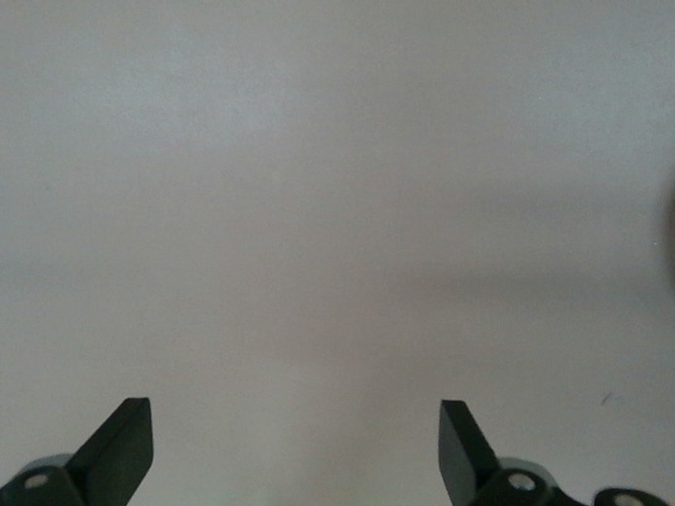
distance camera to the spot at (164, 178) (cm):
58.5
the spot at (134, 355) distance to camera (cm):
63.9
the spot at (236, 87) range from camera (cm):
55.8
lens-to-spot at (142, 368) distance (cm):
64.2
Euclidean distance the spot at (134, 355) to the spot at (236, 87) (cm):
36.9
the spot at (168, 297) z distance from camera (cm):
61.9
